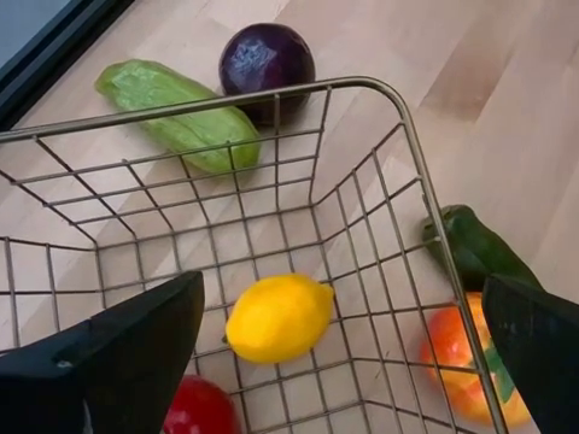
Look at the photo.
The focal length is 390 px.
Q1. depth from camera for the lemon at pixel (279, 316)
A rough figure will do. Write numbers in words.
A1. Twenty-three centimetres

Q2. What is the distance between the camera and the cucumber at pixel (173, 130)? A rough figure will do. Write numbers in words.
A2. Twenty-seven centimetres

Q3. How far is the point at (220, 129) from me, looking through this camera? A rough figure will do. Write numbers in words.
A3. Twenty-seven centimetres

